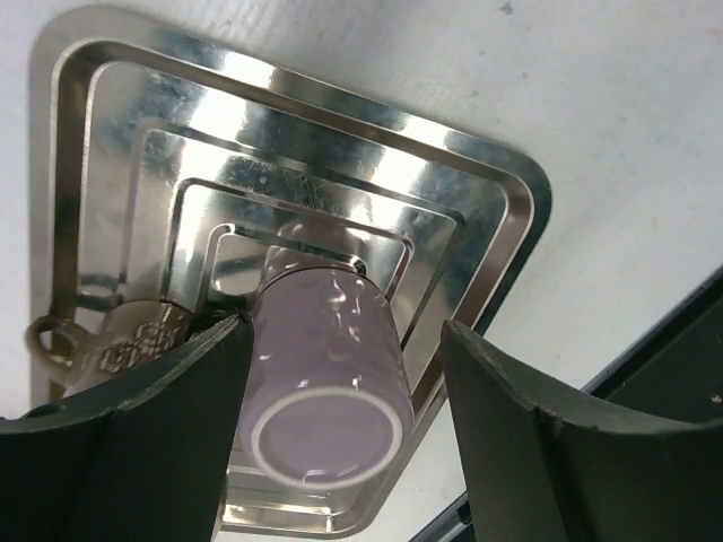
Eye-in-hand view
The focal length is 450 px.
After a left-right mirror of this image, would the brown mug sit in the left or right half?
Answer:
Right
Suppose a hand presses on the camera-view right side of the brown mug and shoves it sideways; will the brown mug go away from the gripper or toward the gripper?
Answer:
Away from the gripper
